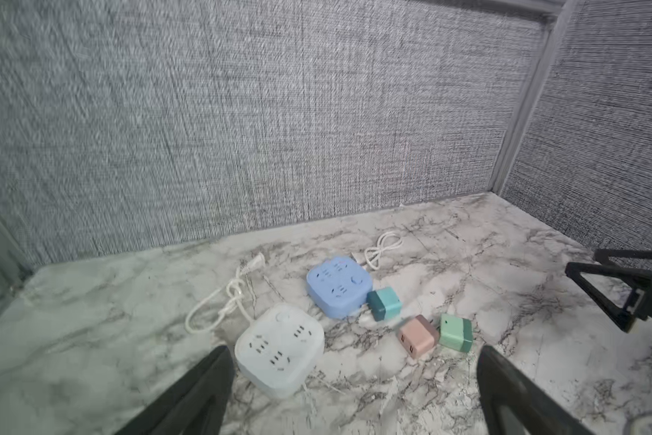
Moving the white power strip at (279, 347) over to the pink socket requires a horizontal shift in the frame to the right.
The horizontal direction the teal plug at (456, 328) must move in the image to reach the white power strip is left.
